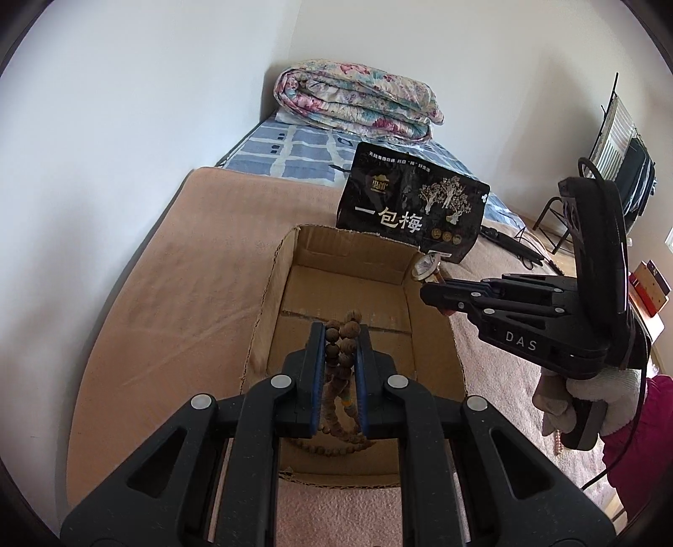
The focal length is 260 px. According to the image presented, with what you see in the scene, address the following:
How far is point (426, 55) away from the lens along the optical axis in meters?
1.100

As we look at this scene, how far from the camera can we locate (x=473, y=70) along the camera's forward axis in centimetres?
113.5

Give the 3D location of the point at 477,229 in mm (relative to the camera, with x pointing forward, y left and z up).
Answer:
(390, -237, 61)

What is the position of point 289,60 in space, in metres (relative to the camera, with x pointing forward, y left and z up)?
(1.119, 0.271, 1.164)

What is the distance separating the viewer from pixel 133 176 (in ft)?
0.818

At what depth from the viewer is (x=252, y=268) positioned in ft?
1.041

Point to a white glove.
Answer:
(589, 398)

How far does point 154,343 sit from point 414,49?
173.1 cm

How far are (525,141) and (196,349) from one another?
2.252 meters

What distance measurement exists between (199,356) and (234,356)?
35mm

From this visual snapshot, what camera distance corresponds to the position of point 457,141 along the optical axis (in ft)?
4.908

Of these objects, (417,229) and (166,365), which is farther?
(417,229)

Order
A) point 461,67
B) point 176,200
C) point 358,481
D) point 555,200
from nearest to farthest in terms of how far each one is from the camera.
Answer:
point 358,481 → point 176,200 → point 461,67 → point 555,200

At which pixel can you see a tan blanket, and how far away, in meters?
(177,286), 0.264 meters

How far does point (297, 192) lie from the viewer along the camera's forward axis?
478mm

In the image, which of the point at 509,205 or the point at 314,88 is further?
the point at 509,205

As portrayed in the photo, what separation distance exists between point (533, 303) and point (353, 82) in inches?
40.61

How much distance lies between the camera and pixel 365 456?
0.176m

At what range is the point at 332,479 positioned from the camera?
0.140 metres

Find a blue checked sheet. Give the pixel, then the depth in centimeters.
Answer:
(295, 147), 74.0 centimeters
